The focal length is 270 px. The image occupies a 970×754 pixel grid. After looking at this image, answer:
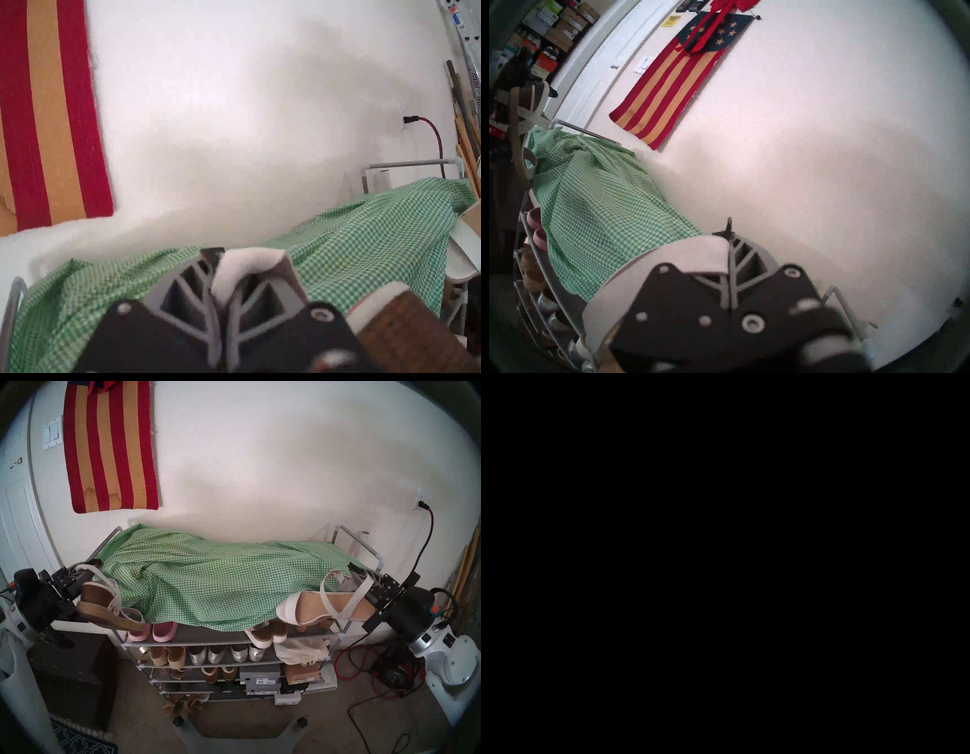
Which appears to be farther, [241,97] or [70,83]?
[241,97]

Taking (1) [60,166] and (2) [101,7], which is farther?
(2) [101,7]

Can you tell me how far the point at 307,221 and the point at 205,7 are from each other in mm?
562

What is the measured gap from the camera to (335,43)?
839 millimetres

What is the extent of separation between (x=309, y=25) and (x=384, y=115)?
45.9 cm

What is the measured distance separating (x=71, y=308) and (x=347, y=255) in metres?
0.333

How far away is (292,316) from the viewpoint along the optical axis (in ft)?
0.259

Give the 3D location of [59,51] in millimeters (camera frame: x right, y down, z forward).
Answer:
(-290, -219, 386)

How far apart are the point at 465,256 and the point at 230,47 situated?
599 millimetres

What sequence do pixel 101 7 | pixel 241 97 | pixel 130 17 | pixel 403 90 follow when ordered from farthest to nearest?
pixel 403 90
pixel 241 97
pixel 130 17
pixel 101 7

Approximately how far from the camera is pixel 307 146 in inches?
28.75

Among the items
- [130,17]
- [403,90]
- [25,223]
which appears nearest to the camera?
[25,223]

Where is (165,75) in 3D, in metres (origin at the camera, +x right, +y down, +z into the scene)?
(-0.143, -0.215, 0.505)

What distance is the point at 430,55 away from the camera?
1412mm

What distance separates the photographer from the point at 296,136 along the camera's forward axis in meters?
0.708

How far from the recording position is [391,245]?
1.195 feet

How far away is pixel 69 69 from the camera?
39.4cm

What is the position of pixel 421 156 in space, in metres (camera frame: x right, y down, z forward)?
(0.824, -0.135, 1.193)

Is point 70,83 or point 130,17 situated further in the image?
point 130,17

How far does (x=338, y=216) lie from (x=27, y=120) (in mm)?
635

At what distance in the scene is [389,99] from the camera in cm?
103.4

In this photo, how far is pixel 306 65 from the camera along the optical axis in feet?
2.449
